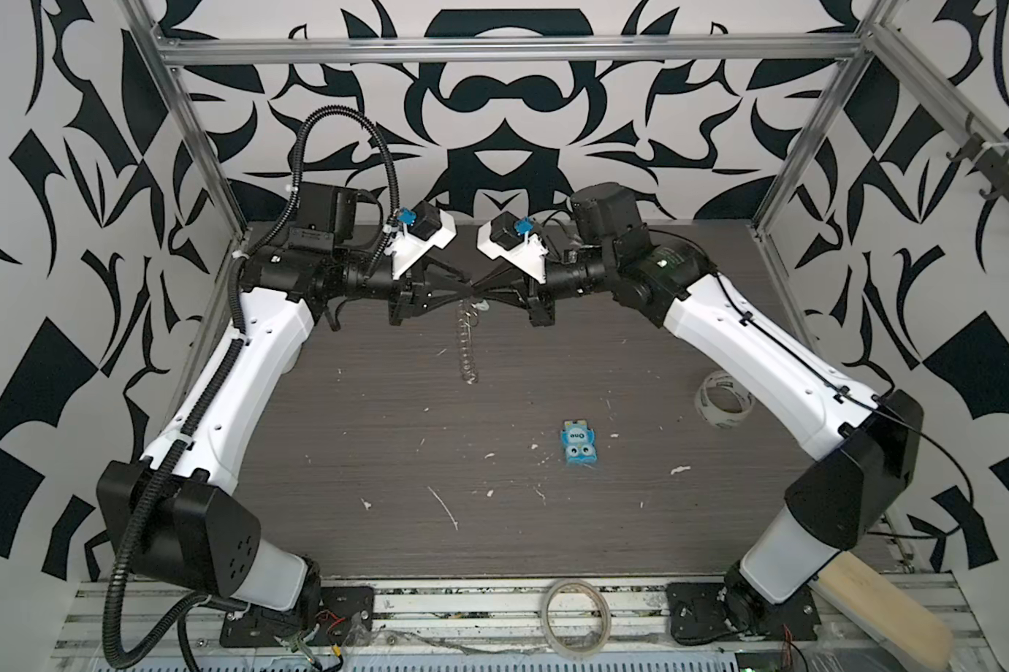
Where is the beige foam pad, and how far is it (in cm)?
(926, 639), 71.3 cm
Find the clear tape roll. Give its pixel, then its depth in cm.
(605, 601), 76.2 cm
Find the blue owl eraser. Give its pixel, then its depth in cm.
(580, 442), 89.9 cm
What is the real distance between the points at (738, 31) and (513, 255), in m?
0.656
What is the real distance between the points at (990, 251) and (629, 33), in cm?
60.9
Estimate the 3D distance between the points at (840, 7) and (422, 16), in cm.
69.2
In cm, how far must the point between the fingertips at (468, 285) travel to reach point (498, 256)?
9.3
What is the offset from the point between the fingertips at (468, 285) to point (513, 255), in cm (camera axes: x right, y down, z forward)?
5.2, -3.4, -8.2
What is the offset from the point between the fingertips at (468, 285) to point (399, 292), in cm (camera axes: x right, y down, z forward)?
-7.5, 0.7, -8.6
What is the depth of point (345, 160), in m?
1.136
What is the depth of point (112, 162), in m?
0.848
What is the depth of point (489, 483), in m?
0.876
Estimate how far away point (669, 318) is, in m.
0.552
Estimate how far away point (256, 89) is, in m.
1.015
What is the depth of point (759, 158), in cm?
114.4
